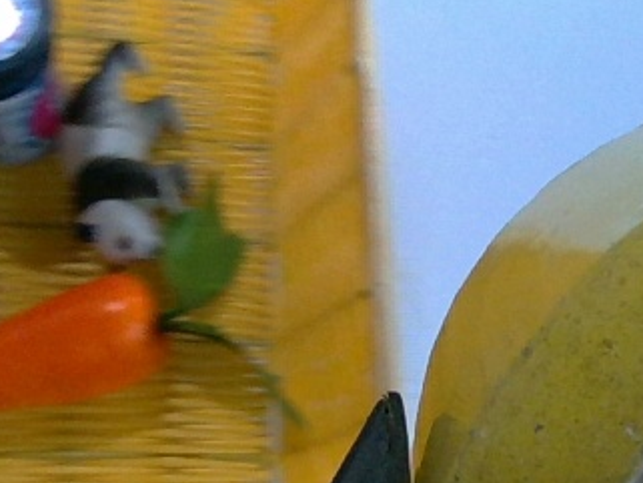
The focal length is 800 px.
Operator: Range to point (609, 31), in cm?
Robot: 40.3 cm
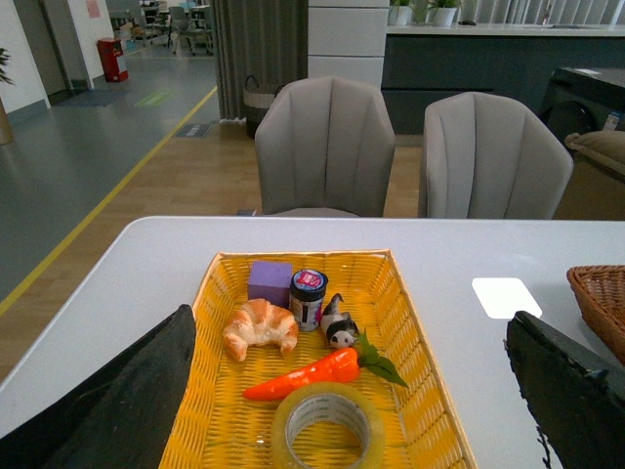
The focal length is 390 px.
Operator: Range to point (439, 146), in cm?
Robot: 105.0 cm
